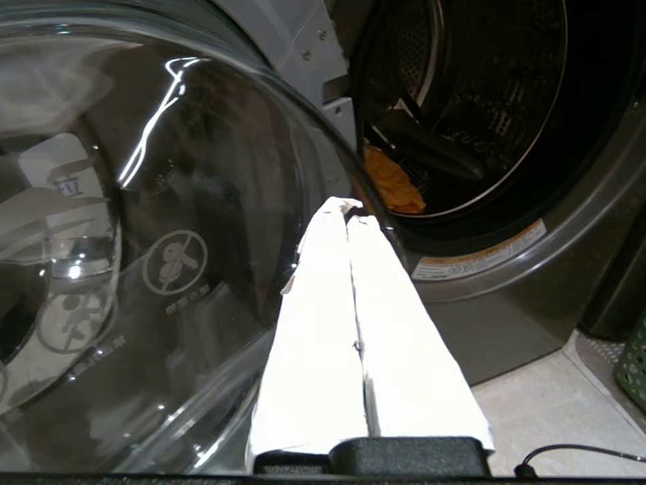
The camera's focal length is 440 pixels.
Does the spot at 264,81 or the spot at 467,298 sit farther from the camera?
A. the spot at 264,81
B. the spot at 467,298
B. the spot at 467,298
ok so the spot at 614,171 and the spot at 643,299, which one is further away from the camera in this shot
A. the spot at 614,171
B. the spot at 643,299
B. the spot at 643,299
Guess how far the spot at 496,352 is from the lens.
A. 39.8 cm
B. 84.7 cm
B. 84.7 cm
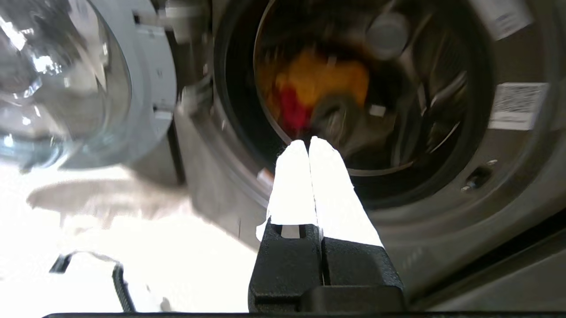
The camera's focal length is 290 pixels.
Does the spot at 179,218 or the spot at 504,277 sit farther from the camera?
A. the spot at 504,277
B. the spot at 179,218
B. the spot at 179,218
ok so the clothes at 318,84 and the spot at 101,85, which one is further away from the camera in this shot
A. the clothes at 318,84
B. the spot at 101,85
A. the clothes at 318,84
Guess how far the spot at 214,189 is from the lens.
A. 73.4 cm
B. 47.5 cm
A. 73.4 cm
